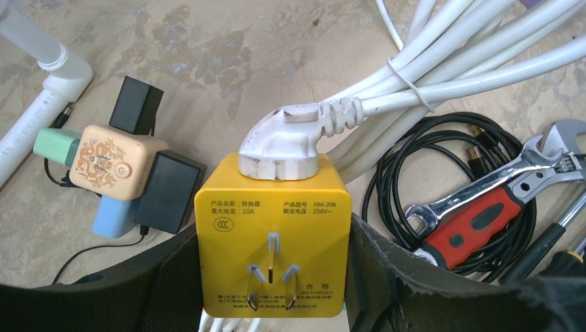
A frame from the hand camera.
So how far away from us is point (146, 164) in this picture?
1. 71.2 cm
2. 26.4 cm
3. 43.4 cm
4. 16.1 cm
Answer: 2
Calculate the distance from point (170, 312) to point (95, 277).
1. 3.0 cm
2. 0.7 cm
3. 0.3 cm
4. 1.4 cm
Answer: 1
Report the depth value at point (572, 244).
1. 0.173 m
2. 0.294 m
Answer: 2
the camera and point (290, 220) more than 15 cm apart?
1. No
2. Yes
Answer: 1
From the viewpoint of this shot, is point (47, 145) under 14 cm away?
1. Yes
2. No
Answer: 2
